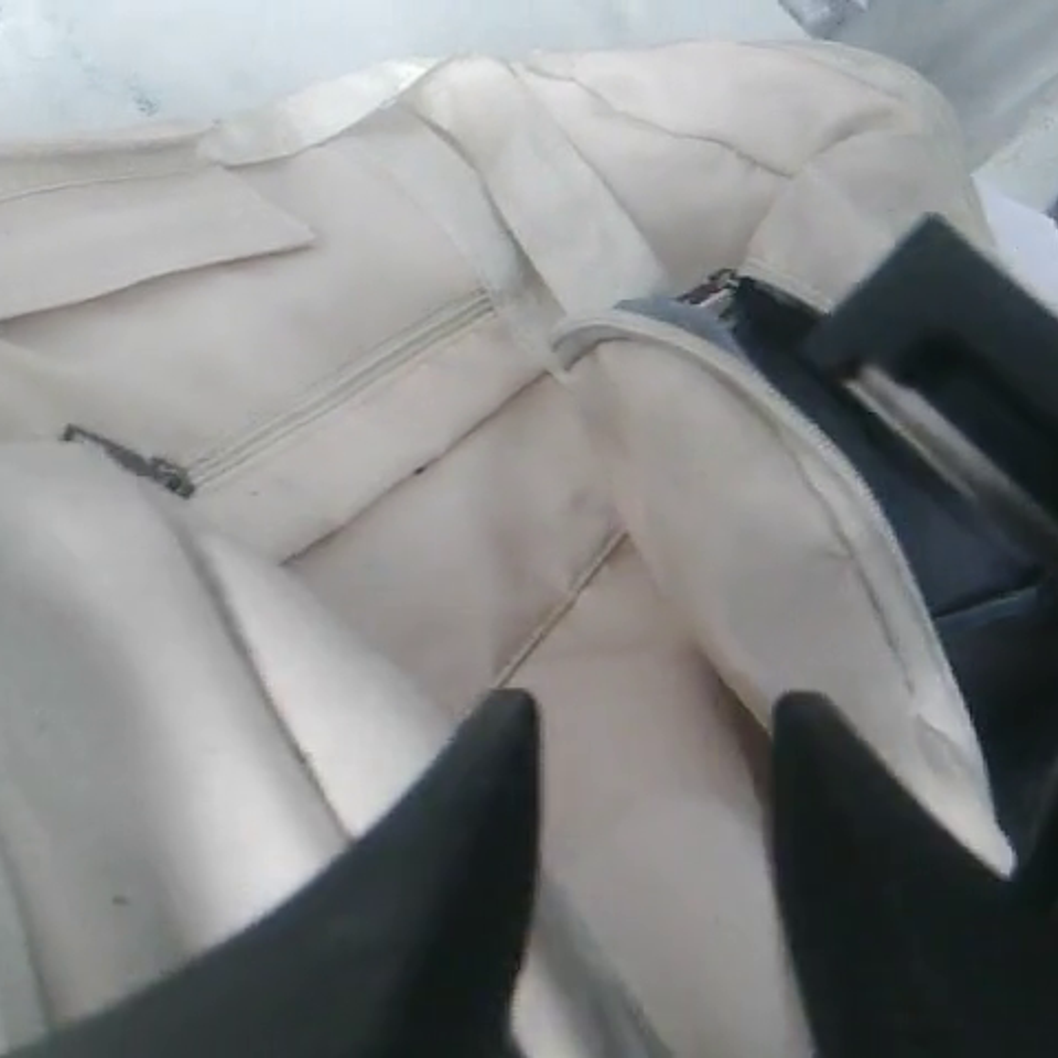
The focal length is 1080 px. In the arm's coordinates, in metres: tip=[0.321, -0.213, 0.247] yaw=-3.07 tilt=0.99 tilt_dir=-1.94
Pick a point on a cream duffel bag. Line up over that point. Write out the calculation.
Cream duffel bag: pixel (380, 472)
Going straight down, the gripper lands at: (227, 933)
Offset right in the picture ≈ 0.022 m
Offset up in the picture ≈ 0.128 m
Picture right, in the arm's axes = (cos(yaw), sin(yaw)) = (cos(-3.07), sin(-3.07)) = (-0.997, -0.072)
Picture up, in the arm's axes = (-sin(yaw), cos(yaw)) = (0.072, -0.997)
Move = offset right * picture right + offset up * picture up = 0.022 * (-0.997, -0.072) + 0.128 * (0.072, -0.997) = (-0.013, -0.129) m
Goal = tip + move = (0.321, -0.213) + (-0.013, -0.129) = (0.308, -0.342) m
Length of the move = sqrt((-0.013)^2 + (-0.129)^2) = 0.130 m
Already lined up (within 0.02 m)? 0.130 >= 0.02, so no
